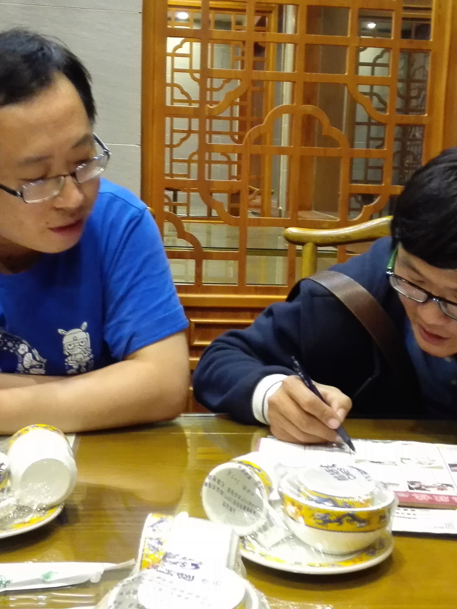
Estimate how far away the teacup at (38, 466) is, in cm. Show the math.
Edges: (41, 424), (41, 508)
Real size ≈ 8.5 cm
Size in the image = 508 - 424 = 84 px
Focal length ≈ 810 px
Distance = focal length * real size / size in the image = 810 * 8.5 / 84 = 82.0 cm
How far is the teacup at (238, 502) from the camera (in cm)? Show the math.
Edges: (238, 462), (238, 534)
Real size ≈ 6.7 cm
Size in the image = 534 - 462 = 72 px
Distance = focal length * real size / size in the image = 810 * 6.7 / 72 = 75.4 cm
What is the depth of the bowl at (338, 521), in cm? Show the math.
Edges: (279, 490), (397, 503)
Real size ≈ 10.4 cm
Size in the image = sqrt((397 - 279)^2 + (503 - 490)^2) = 119 px
Distance = focal length * real size / size in the image = 810 * 10.4 / 119 = 70.8 cm
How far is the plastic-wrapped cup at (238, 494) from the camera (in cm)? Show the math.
Edges: (238, 462), (238, 535)
Real size ≈ 6.8 cm
Size in the image = 535 - 462 = 73 px
Distance = focal length * real size / size in the image = 810 * 6.8 / 73 = 75.5 cm
